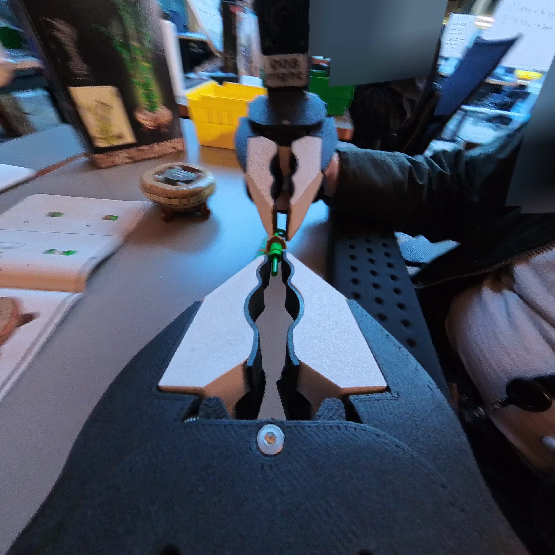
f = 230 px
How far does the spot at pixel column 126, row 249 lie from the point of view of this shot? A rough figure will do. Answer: Roughly 0.30 m.
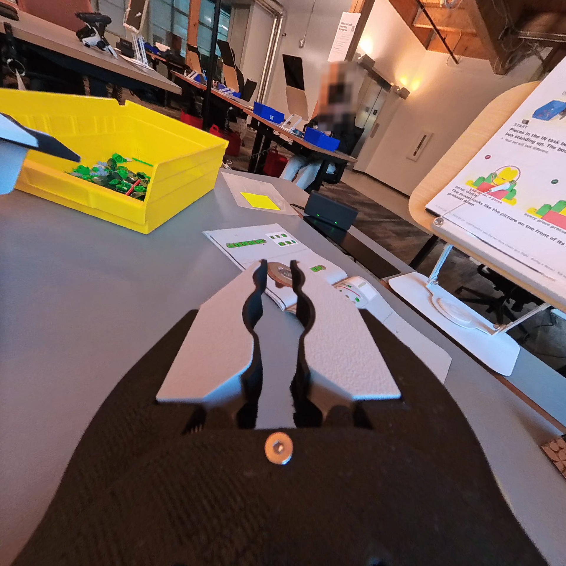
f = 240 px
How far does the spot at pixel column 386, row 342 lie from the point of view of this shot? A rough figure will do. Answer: Roughly 0.08 m.
